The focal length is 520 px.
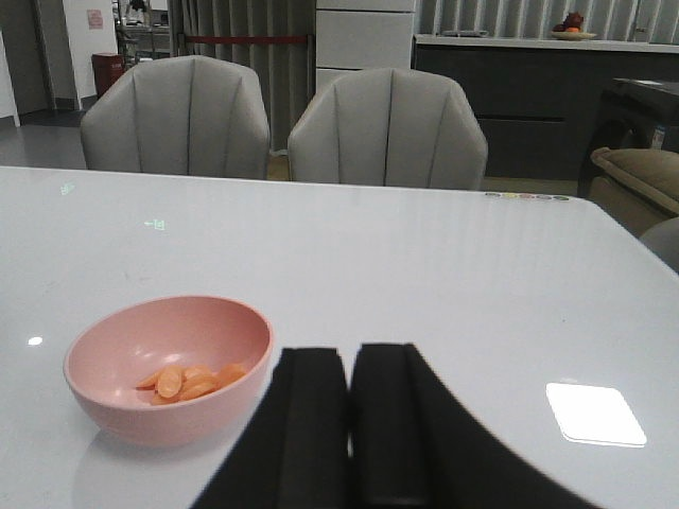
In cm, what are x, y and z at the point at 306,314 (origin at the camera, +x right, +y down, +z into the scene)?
(-3.0, 7.1, 51.4)

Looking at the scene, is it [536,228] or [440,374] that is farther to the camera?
[536,228]

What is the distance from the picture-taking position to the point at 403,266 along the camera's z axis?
2.035 ft

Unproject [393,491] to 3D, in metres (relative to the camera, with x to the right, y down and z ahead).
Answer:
(0.009, 0.039, 0.082)

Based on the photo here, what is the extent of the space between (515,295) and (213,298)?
326 mm

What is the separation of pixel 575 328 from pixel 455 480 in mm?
486

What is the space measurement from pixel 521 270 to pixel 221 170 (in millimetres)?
958

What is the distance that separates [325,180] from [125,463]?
1.020 meters

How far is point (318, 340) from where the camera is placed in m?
0.471

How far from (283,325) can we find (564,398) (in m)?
0.247

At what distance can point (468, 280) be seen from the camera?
0.594m

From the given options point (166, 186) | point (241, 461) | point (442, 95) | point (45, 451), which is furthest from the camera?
point (442, 95)

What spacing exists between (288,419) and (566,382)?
39.8 centimetres

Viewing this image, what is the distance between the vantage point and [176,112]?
1401 mm

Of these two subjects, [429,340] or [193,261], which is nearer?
[429,340]

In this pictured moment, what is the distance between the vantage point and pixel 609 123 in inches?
76.96

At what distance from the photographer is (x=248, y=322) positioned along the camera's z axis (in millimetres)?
404

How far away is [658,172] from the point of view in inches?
53.74

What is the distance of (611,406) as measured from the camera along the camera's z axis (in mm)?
404

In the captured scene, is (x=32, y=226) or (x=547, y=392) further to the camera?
(x=32, y=226)

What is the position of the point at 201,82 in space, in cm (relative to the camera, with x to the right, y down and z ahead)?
(-35.9, -42.5, 139.3)

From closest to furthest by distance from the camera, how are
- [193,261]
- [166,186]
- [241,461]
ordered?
[241,461] → [193,261] → [166,186]

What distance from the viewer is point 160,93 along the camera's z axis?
1386 mm
